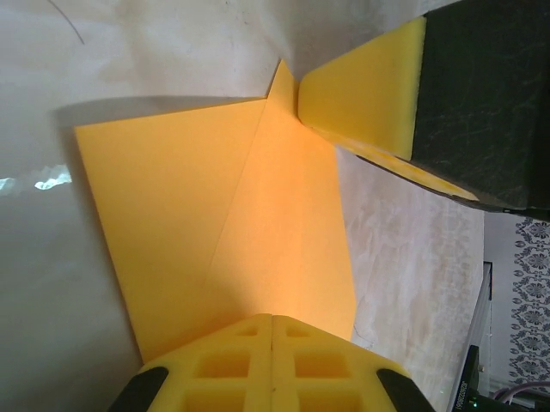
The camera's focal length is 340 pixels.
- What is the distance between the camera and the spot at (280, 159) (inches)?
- roughly 4.2 in
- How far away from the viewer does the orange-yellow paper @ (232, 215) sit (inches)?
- roughly 3.6 in
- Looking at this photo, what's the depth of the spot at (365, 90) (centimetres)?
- roughly 8.8 cm
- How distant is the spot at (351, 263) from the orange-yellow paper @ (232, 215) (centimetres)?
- roughly 7.9 cm
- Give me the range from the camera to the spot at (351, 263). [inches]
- roughly 6.0 in
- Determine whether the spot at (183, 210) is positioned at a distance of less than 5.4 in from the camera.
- yes
